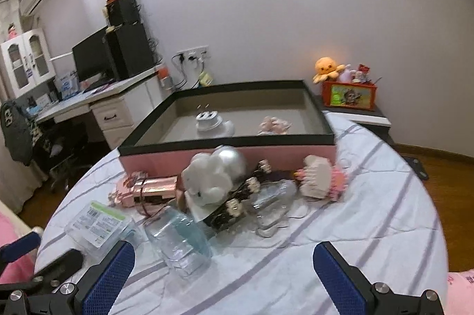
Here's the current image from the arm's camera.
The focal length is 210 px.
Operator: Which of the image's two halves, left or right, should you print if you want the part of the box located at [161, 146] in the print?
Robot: left
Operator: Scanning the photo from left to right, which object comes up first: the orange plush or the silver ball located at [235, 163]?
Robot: the silver ball
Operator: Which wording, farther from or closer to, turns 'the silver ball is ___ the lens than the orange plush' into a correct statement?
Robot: closer to
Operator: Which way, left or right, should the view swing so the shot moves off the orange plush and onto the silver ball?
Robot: left
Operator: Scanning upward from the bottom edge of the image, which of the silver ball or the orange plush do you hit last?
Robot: the orange plush
